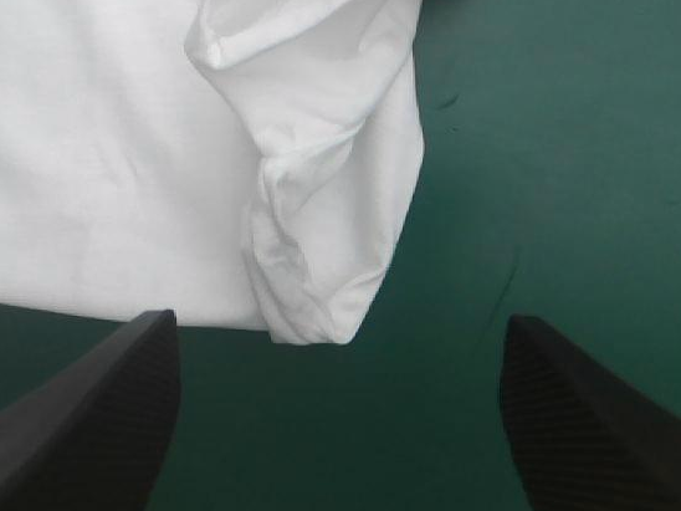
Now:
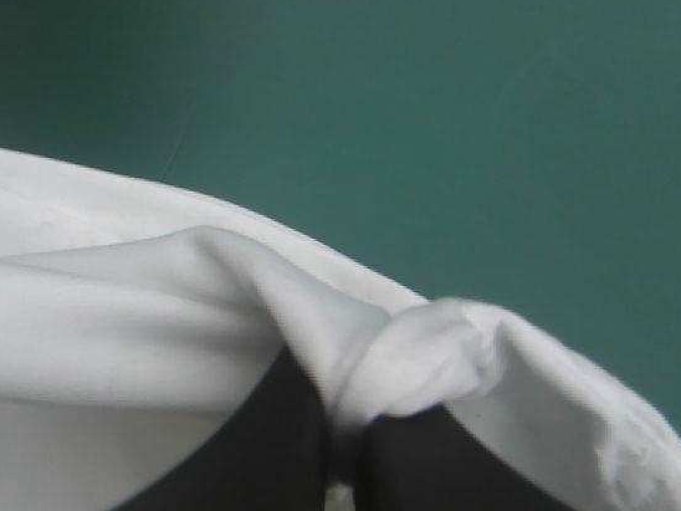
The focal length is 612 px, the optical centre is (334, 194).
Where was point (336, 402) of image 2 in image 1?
moved
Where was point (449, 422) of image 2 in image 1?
on the gripper
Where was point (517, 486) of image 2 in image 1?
on the gripper
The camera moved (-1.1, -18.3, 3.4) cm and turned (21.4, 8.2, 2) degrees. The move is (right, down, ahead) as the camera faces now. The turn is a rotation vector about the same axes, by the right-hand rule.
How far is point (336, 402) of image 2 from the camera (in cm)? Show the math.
Same point in image 1: it moved, so can't triangulate
Depth by eye: about 9.0 cm
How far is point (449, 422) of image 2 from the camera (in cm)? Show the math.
Same point in image 1: it moves with the camera, so can't triangulate
Depth by eye: about 8.1 cm
